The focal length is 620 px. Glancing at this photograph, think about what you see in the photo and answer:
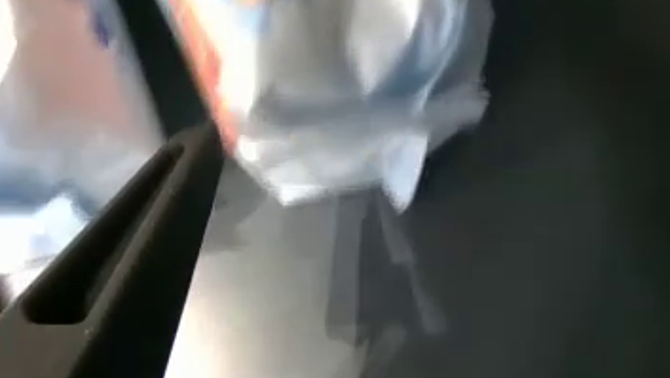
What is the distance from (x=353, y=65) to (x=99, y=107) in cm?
6.9

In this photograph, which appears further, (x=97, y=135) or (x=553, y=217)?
(x=553, y=217)

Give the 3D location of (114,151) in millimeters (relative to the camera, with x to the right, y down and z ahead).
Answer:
(-59, -11, 178)

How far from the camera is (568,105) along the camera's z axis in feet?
0.762

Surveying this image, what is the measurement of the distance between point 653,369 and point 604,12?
14.0 centimetres

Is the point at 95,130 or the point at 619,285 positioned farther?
the point at 619,285

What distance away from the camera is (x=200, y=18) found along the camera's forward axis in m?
0.130

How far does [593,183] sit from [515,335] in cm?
6.5

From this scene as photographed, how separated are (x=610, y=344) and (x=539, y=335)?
26mm

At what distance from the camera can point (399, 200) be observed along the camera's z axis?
22.5 centimetres

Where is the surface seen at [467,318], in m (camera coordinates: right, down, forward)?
(0.047, 0.045, 0.217)

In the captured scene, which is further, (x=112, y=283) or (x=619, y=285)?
(x=619, y=285)

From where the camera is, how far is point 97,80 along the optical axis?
16.0 cm

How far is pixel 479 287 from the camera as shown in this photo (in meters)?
0.219

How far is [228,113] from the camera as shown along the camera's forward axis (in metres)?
0.134

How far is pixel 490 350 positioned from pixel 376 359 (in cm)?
4.0

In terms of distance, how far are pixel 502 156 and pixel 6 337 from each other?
183 mm

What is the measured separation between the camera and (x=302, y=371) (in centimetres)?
21.4

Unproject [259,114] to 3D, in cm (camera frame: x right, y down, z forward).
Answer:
(-1.5, -1.6, 13.2)

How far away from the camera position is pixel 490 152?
0.229 m

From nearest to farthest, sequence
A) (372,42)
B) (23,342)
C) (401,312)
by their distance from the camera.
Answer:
(23,342) → (372,42) → (401,312)

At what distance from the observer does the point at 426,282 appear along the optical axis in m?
0.220

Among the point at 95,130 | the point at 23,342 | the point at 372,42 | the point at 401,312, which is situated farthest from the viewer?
the point at 401,312
